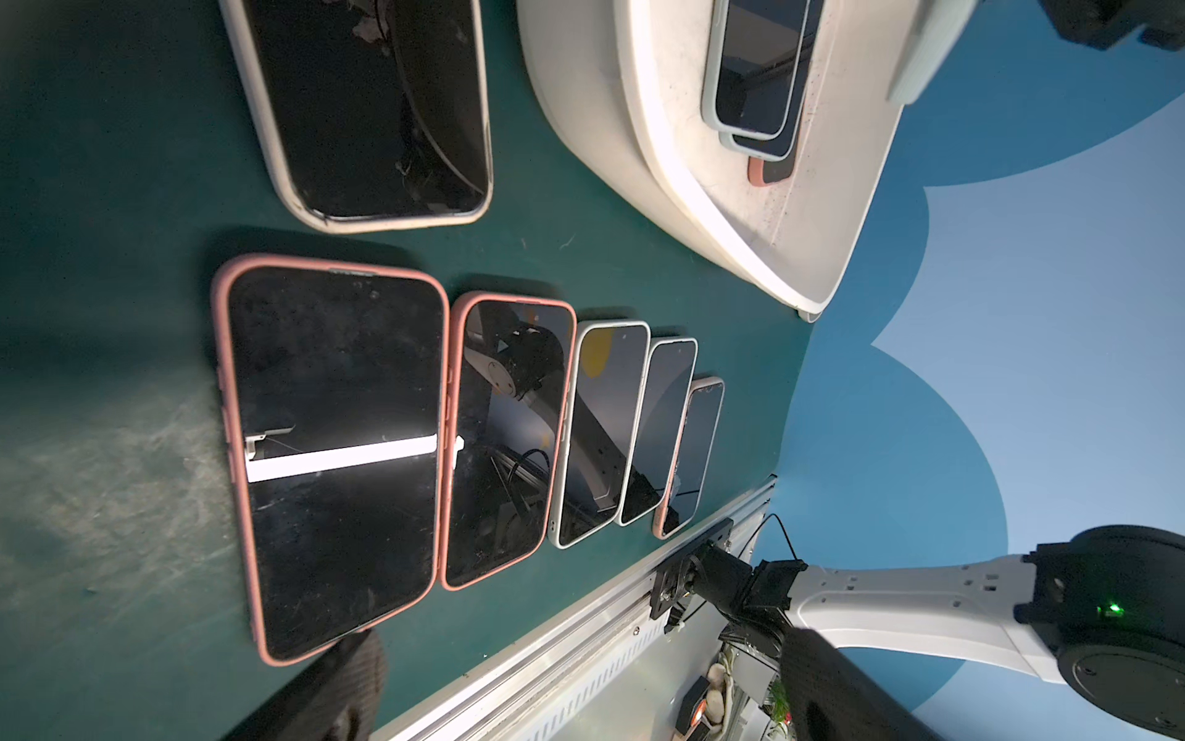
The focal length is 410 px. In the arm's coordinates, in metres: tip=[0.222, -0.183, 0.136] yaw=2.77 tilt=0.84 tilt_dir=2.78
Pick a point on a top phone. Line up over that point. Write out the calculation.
Top phone: at (331, 333)
Going straight down, the gripper lands at: (366, 445)
Gap right in the picture ≈ -0.002 m
Gap up in the picture ≈ 0.044 m
Picture right, in the arm's axes = (cos(yaw), sin(yaw)) = (cos(2.77), sin(2.77)) = (-0.932, 0.363)
Picture up, in the arm's axes = (-sin(yaw), cos(yaw)) = (-0.363, -0.932)
Move = gap right × picture right + gap up × picture up = -0.002 × (-0.932, 0.363) + 0.044 × (-0.363, -0.932) = (-0.014, -0.042) m
Goal = tip + move = (0.222, -0.183) + (-0.014, -0.042) = (0.208, -0.225) m
Length of the move = √((-0.014)² + (-0.042)²) = 0.044 m
Lined up to begin with (within 0.02 m)? 0.044 ≥ 0.02, so no
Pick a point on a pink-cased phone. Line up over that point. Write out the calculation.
Pink-cased phone: at (244, 263)
Going straight down, the gripper lands at: (366, 445)
Gap right in the picture ≈ -0.020 m
Gap up in the picture ≈ 0.067 m
Picture right, in the arm's axes = (cos(yaw), sin(yaw)) = (cos(2.77), sin(2.77)) = (-0.932, 0.363)
Picture up, in the arm's axes = (-sin(yaw), cos(yaw)) = (-0.363, -0.932)
Move = gap right × picture right + gap up × picture up = -0.020 × (-0.932, 0.363) + 0.067 × (-0.363, -0.932) = (-0.006, -0.070) m
Goal = tip + move = (0.222, -0.183) + (-0.006, -0.070) = (0.216, -0.253) m
Length of the move = √((-0.006)² + (-0.070)²) = 0.070 m
Lined up to begin with (within 0.02 m)? 0.070 ≥ 0.02, so no
